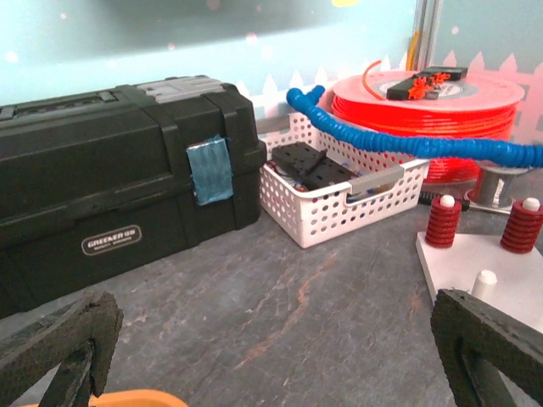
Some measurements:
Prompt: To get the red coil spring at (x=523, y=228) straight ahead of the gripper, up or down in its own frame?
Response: Down

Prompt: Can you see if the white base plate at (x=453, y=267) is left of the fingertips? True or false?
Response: False

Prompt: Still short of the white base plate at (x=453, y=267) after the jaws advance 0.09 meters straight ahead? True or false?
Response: True

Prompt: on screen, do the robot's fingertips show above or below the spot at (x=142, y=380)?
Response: Above

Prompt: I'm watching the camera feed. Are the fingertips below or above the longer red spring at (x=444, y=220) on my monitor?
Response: Below

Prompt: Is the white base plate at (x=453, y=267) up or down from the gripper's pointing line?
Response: Down

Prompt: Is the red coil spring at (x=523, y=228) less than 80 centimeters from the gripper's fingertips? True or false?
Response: True

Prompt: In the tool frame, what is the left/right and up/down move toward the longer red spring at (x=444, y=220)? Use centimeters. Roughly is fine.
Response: Right by 18 centimeters, down by 10 centimeters

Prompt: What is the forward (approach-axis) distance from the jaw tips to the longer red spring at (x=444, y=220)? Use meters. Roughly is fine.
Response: 0.25 meters

